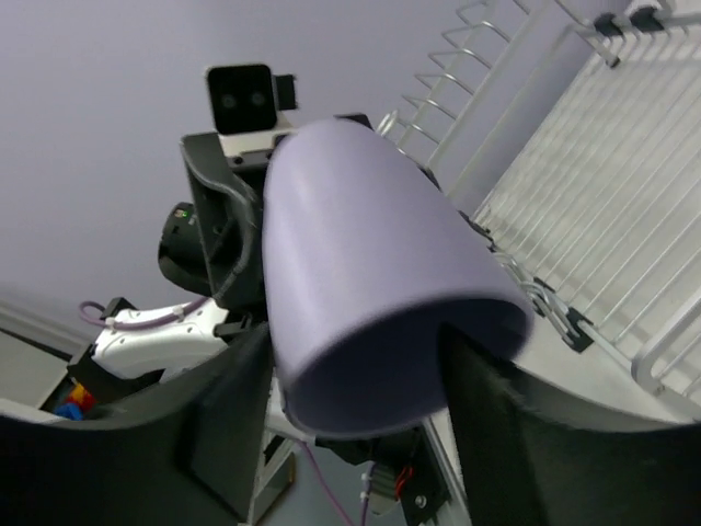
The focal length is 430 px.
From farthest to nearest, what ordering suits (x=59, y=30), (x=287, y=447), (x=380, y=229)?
(x=287, y=447) > (x=59, y=30) > (x=380, y=229)

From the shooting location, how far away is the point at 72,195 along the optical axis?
0.659 metres

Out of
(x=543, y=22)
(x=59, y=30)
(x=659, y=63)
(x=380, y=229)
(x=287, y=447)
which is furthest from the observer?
(x=287, y=447)

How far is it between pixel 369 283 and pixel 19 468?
0.267 ft

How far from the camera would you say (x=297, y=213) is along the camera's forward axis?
0.149 m

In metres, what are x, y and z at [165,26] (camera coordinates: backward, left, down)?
(-0.590, 0.268, -0.337)

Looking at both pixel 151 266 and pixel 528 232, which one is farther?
pixel 151 266

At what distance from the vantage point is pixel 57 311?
729mm

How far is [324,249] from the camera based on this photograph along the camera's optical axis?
0.425 feet

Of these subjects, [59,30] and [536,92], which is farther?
[536,92]

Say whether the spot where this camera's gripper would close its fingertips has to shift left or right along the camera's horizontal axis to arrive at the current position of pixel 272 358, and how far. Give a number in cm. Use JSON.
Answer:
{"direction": "left", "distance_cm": 2.8}

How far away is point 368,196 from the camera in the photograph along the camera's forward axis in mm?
141

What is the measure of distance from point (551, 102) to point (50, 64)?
2.478ft

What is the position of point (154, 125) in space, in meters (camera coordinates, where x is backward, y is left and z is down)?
(-0.637, 0.304, -0.215)

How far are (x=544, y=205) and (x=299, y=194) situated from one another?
52.1cm

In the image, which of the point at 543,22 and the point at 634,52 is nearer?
the point at 634,52

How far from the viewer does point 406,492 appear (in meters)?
0.539

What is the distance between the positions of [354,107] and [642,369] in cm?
54.5

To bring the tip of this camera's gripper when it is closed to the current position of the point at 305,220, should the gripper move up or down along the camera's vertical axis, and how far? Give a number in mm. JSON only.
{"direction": "up", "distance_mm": 34}

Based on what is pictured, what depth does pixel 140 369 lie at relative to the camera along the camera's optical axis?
455 millimetres

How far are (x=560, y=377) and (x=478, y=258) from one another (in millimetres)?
381

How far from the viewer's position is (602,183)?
0.514 meters

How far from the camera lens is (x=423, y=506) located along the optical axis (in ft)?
1.649

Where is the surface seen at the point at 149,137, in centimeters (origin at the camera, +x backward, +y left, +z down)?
(-64.2, 31.5, -19.9)

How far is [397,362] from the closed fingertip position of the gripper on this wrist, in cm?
2.8

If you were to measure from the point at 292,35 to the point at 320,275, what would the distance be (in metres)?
0.610

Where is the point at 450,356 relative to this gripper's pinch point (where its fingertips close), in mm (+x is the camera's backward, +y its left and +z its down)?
(15, -30, 9)
